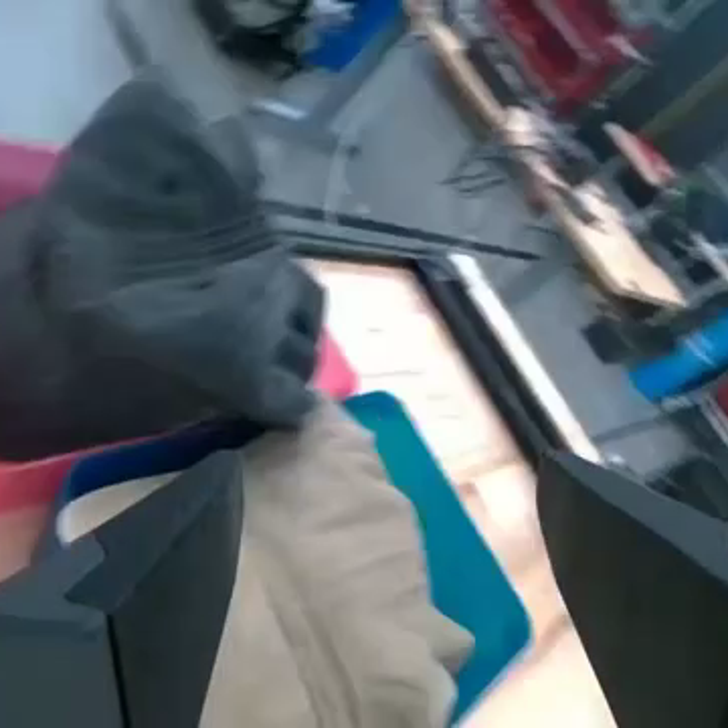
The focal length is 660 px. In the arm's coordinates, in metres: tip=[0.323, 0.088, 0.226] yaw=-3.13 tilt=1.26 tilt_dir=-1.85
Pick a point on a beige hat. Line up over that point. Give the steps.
Beige hat: at (350, 587)
Spot straight below the gripper: left of the image
Offset right in the image ~ 0.098 m
Offset up in the image ~ 0.060 m
Image right, in the arm's axes = (cos(yaw), sin(yaw)) = (cos(-3.13), sin(-3.13)) = (-1.000, -0.012)
Image up, in the arm's axes = (-sin(yaw), cos(yaw)) = (0.012, -1.000)
Move = offset right * image right + offset up * image up = 0.098 * (-1.000, -0.012) + 0.060 * (0.012, -1.000) = (-0.097, -0.061) m
Goal = tip + move = (0.323, 0.088) + (-0.097, -0.061) = (0.226, 0.027) m
Distance to move = sqrt((-0.097)**2 + (-0.061)**2) = 0.115 m
Lined up before the move (within 0.02 m)? 0.115 >= 0.02, so no
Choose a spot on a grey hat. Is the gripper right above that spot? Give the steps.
Grey hat: at (130, 271)
Spot straight below the gripper: left of the image
Offset right in the image ~ -0.020 m (as if seen from straight overhead; perspective puts the point's pixel right of the landing spot)
Offset up in the image ~ 0.181 m
Image right, in the arm's axes = (cos(yaw), sin(yaw)) = (cos(-3.13), sin(-3.13)) = (-1.000, -0.012)
Image up, in the arm's axes = (-sin(yaw), cos(yaw)) = (0.012, -1.000)
Move = offset right * image right + offset up * image up = -0.020 * (-1.000, -0.012) + 0.181 * (0.012, -1.000) = (0.022, -0.181) m
Goal = tip + move = (0.323, 0.088) + (0.022, -0.181) = (0.345, -0.093) m
Distance to move = sqrt(0.022**2 + (-0.181)**2) = 0.182 m
Lined up (within 0.02 m)? 0.182 >= 0.02, so no
